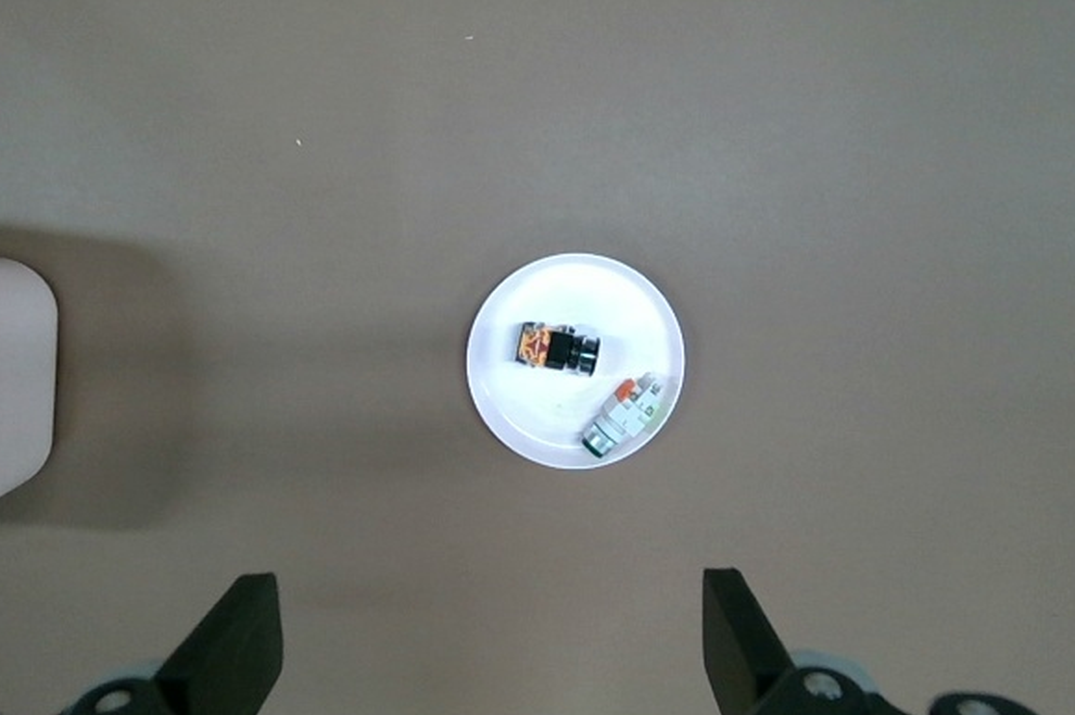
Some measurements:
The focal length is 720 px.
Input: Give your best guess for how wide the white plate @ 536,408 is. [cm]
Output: 18.5 cm, roughly.
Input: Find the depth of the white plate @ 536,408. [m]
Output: 0.625 m from the camera.
